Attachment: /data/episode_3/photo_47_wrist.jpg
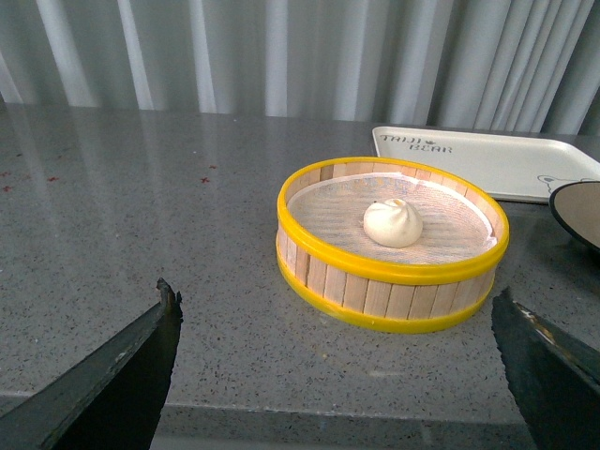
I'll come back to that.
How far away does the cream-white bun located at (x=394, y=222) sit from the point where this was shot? ~13.6 inches
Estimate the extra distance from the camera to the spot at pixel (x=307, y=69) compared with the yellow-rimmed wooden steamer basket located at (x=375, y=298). ~18.8 inches
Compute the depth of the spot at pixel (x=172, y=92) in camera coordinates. ~31.6 inches
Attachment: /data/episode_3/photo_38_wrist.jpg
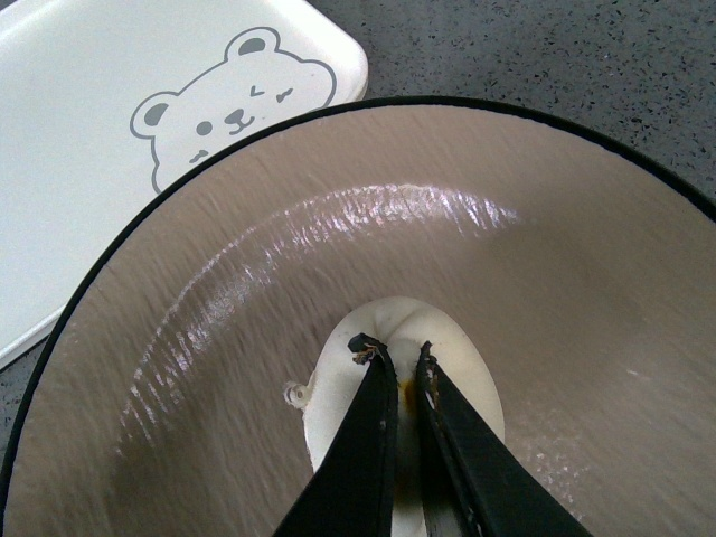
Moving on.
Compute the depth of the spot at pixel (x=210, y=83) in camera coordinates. ~10.0 inches
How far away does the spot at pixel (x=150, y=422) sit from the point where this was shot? ~5.5 inches
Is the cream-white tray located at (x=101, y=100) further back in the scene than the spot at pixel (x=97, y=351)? yes
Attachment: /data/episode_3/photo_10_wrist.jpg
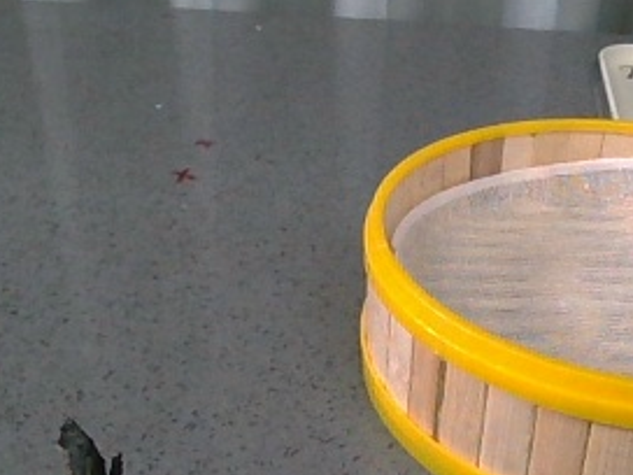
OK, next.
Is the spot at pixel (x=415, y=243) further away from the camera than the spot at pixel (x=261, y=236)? no
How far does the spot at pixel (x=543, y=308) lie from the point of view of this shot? ~14.5 inches
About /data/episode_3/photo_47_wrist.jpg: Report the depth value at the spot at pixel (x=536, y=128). ~31.3 inches
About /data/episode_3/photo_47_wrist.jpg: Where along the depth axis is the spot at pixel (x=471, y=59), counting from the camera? ~28.1 inches
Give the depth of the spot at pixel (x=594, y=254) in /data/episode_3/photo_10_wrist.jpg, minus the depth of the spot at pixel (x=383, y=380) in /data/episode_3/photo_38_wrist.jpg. 12.6 inches
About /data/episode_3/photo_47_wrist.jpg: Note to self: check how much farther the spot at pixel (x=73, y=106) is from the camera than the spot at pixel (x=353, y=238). ~17.2 inches
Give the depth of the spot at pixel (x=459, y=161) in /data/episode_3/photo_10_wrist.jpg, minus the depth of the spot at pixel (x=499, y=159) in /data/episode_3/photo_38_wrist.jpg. 11.3 inches
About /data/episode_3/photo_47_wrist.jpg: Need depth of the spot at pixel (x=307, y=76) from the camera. ~30.3 inches
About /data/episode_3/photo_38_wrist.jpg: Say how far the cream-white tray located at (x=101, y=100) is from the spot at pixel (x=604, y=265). ~11.4 inches
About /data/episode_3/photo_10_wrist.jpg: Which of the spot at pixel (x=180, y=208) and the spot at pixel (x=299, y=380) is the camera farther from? the spot at pixel (x=180, y=208)
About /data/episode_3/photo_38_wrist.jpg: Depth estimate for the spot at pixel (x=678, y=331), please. ~4.5 inches
